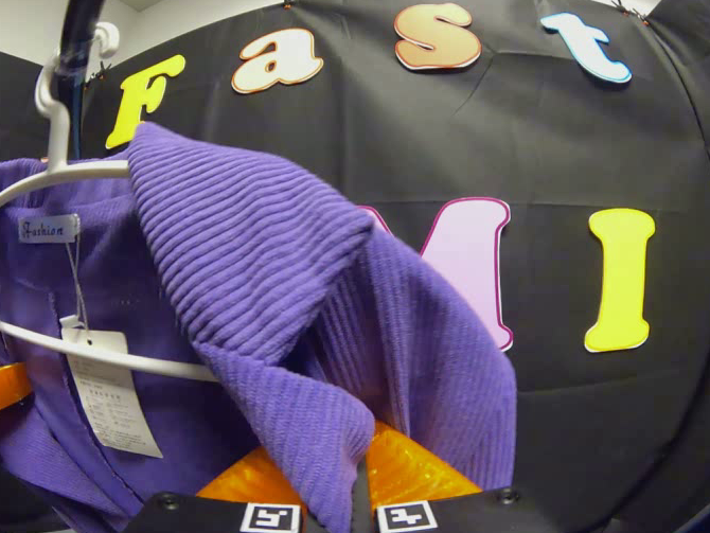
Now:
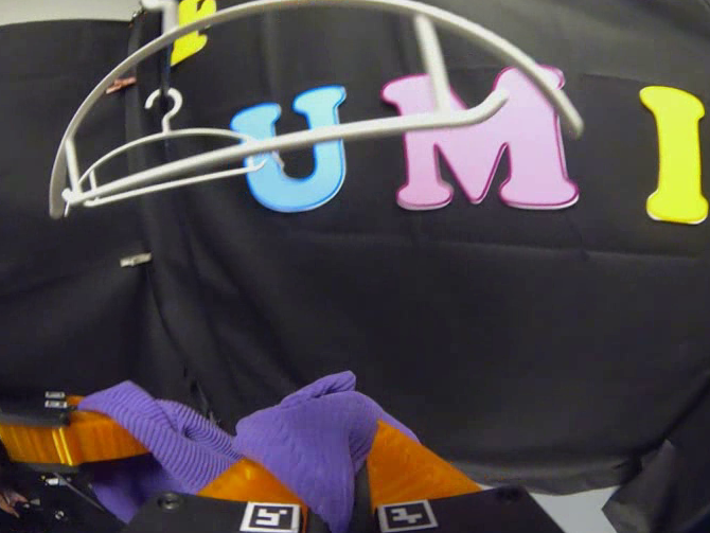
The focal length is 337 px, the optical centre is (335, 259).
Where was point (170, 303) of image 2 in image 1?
hidden
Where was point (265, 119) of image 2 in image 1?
hidden
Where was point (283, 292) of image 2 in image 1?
hidden
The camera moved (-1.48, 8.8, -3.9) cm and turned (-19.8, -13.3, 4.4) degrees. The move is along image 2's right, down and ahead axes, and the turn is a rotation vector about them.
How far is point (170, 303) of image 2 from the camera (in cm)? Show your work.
In image 1: hidden, so can't triangulate
Estimated depth ≈ 104.4 cm
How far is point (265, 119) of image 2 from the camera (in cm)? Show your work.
In image 1: hidden, so can't triangulate
Estimated depth ≈ 70.6 cm
